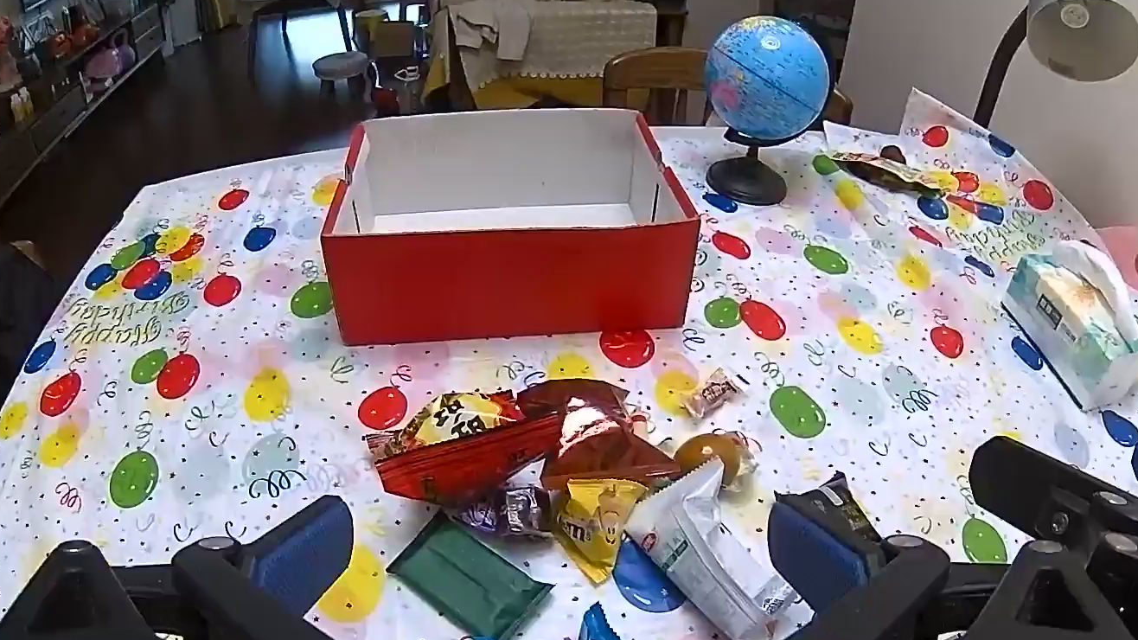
If the camera were pointing due south, would the blue globe be west or east of the green packet at (469, 575)? west
From this camera angle, which side of the tissue pack should you search to find the blue globe: right or left? left
Compared with the small candy at (712, 393), which side edge of the frame is the green packet at (469, 575) closer to, left or right? left
If the tissue pack must end up exactly halfway across the photo, which way does it travel, left or right? left
If the white pouch were shoved straight away from the red packet at (474, 454), which way would it slide in the camera's view, right or left? right
